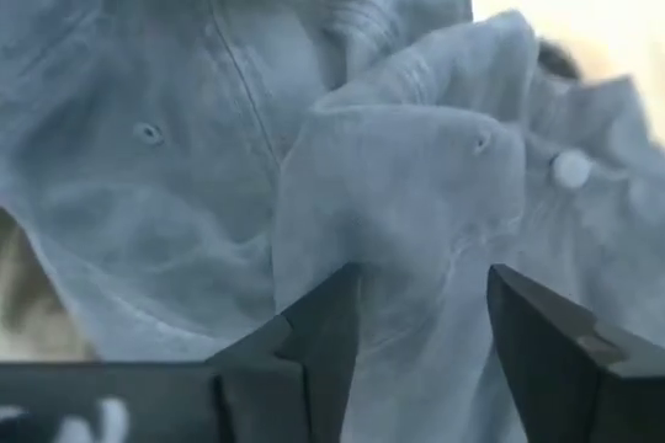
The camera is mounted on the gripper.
> Give me the side offset to the cap at x=570, y=169, measured from the fingertips. Answer in centimetres.
6.4 cm right.
> How much up-down offset separates the cap at x=570, y=169 from the TCP's approach line in the tool frame? Answer in centimetres.
1.6 cm up.
> Along the approach direction, how far must the gripper still advance to reach the cap at x=570, y=169? Answer in centimetres.
6.6 cm.
